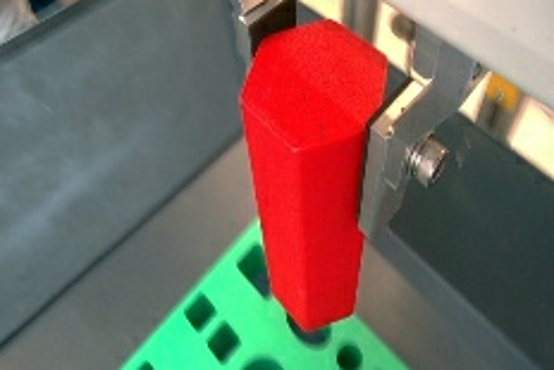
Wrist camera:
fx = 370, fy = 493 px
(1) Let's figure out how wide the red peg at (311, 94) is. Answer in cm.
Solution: 4.1
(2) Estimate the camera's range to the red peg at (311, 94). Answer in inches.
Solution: 4.9
